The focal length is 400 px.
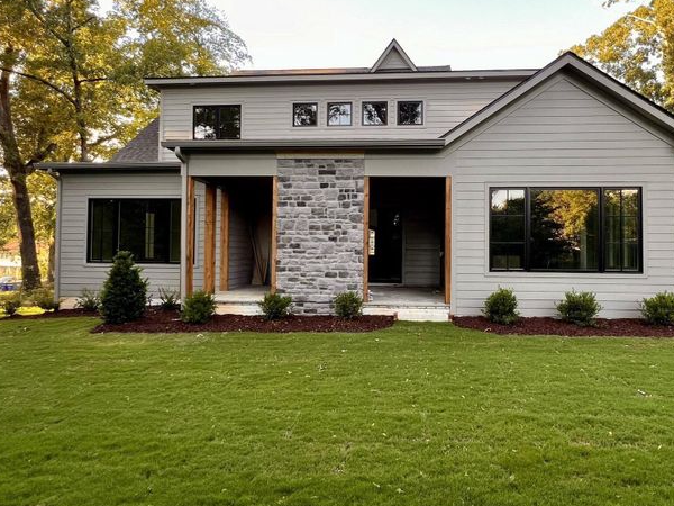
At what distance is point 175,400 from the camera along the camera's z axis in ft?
14.8

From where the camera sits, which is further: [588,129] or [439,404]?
[588,129]

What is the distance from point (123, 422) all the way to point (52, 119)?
17.1 meters

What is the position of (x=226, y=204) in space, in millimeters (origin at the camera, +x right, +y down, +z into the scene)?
(-2878, -1327, 11174)

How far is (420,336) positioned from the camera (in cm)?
697

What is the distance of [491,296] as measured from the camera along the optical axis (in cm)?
780

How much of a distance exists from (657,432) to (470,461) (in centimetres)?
182

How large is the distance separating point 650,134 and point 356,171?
6.06 meters

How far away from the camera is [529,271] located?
799 centimetres

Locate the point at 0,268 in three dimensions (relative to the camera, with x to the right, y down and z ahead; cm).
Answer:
(-2028, 85, 2730)

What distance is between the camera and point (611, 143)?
7.61 metres

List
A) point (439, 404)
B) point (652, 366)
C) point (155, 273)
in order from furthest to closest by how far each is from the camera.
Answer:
1. point (155, 273)
2. point (652, 366)
3. point (439, 404)

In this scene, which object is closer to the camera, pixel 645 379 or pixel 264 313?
pixel 645 379

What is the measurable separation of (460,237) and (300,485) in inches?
252

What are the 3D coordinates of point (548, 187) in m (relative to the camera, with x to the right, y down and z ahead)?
(4.43, -1.37, 7.93)

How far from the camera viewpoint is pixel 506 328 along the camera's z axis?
725 cm

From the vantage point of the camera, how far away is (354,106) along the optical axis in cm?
1111

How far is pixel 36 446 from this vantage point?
3603 mm

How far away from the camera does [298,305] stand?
9008 mm

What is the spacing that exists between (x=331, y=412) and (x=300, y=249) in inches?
212

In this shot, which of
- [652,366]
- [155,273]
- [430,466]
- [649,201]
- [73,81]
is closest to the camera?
[430,466]

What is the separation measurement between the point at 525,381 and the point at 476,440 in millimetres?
1709

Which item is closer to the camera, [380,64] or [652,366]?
[652,366]
